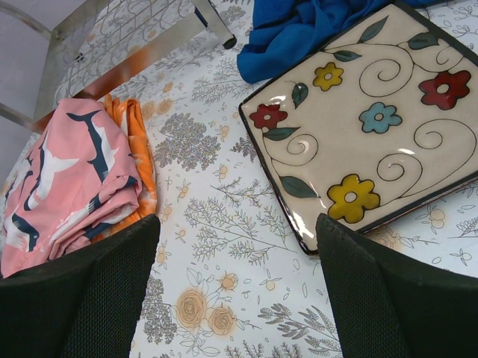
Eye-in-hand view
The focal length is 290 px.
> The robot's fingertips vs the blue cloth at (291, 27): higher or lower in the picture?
lower
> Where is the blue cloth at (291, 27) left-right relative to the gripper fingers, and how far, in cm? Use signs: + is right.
+6.3
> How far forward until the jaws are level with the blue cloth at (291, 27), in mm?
287
